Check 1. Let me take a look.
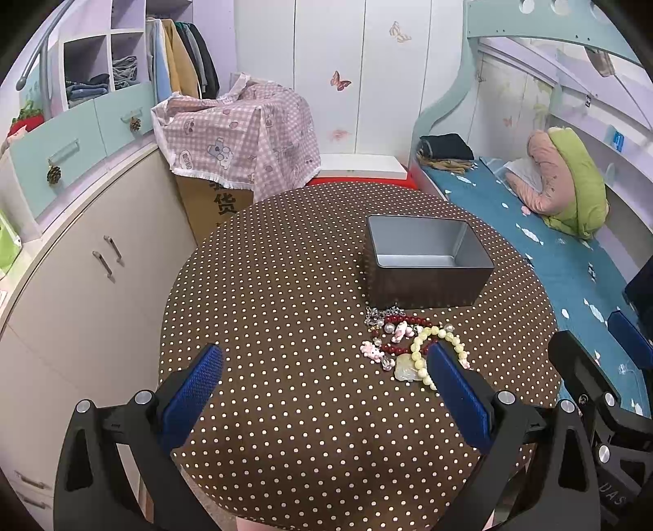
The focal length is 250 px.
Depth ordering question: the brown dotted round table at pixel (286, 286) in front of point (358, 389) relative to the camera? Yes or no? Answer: no
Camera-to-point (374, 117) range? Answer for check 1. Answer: 54.1 inches
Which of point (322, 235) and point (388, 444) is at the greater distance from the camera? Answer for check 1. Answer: point (322, 235)
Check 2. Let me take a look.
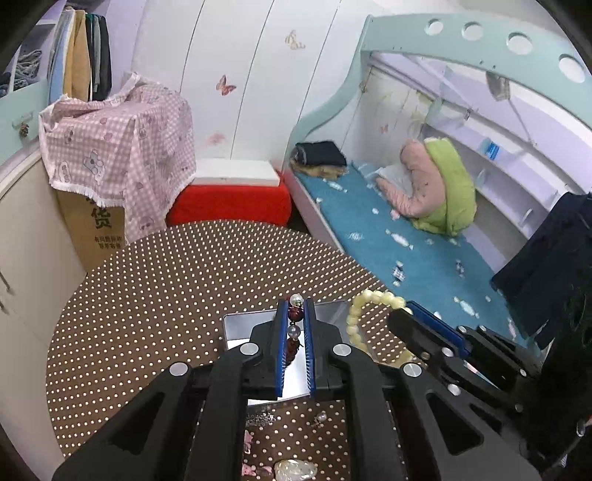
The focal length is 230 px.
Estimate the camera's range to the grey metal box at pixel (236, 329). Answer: 8.5 inches
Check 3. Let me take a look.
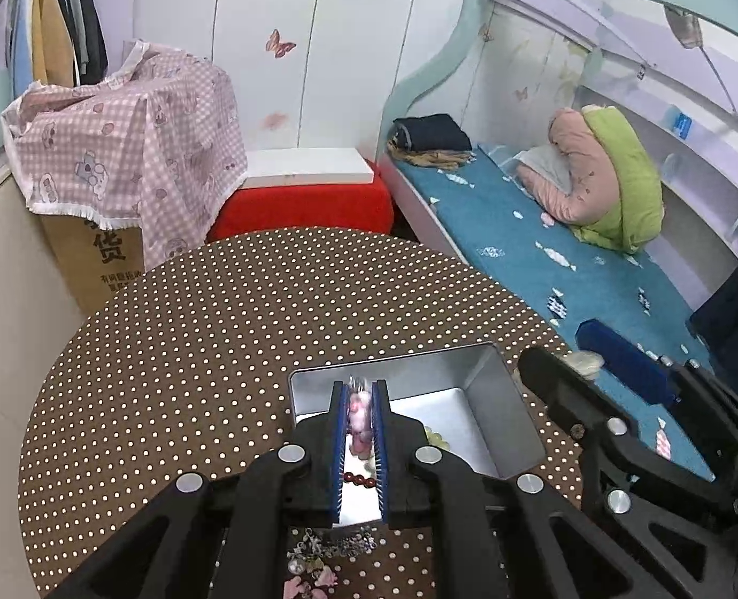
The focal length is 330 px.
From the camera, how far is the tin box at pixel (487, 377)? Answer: 9.1 inches
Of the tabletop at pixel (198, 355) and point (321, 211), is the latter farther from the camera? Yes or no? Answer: yes
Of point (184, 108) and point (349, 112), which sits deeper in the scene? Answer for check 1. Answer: point (349, 112)
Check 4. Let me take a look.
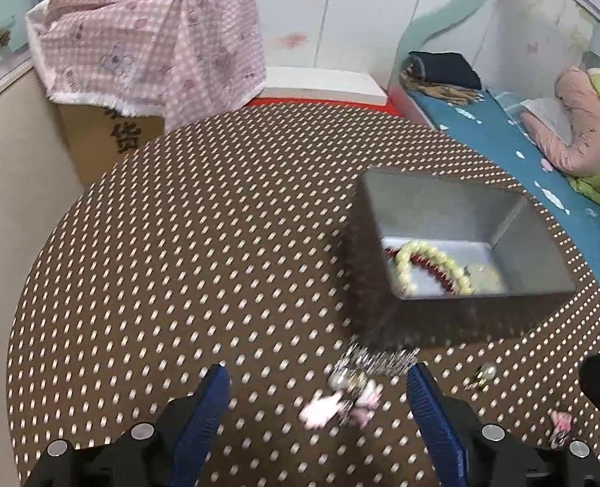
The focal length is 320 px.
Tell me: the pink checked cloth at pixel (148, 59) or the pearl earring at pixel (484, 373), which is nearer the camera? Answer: the pearl earring
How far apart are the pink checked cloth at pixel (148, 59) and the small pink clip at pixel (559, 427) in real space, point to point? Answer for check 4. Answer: 36.2 inches
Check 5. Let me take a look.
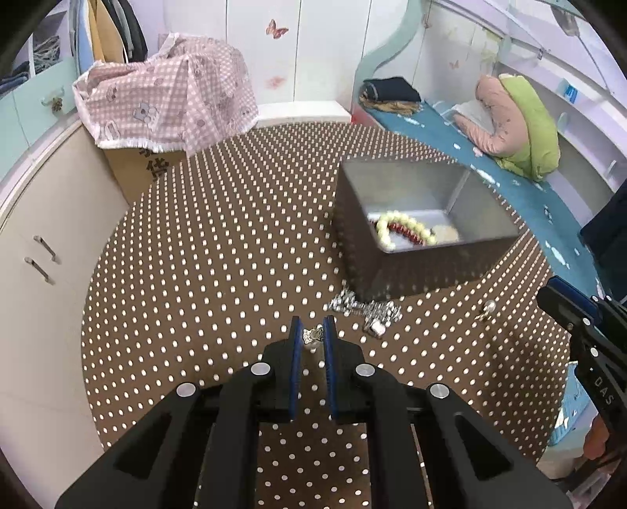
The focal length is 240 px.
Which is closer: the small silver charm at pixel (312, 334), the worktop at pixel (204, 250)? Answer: the small silver charm
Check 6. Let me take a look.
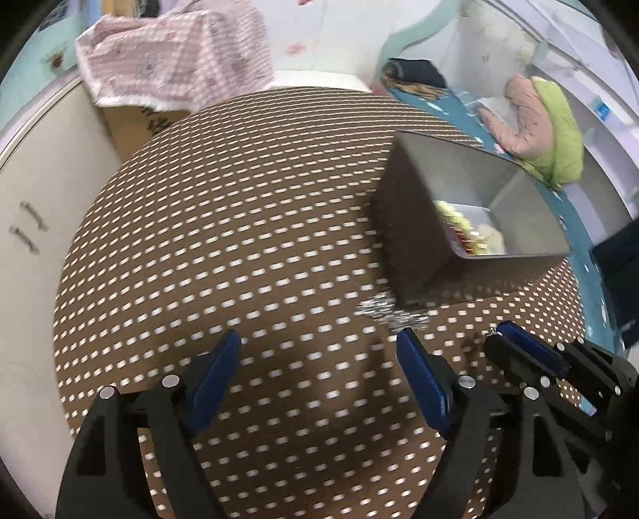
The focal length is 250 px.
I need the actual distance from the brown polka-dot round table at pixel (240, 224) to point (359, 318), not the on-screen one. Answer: 4.0 inches
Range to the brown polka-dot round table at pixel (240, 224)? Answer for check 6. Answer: 6.5 inches
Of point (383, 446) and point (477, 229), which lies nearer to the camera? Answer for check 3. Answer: point (383, 446)
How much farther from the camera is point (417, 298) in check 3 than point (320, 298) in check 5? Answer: 6.2 inches
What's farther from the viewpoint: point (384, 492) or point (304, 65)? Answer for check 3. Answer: point (304, 65)
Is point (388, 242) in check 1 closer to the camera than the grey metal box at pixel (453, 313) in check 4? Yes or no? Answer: no
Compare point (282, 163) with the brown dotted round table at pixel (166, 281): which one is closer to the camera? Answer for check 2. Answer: the brown dotted round table at pixel (166, 281)
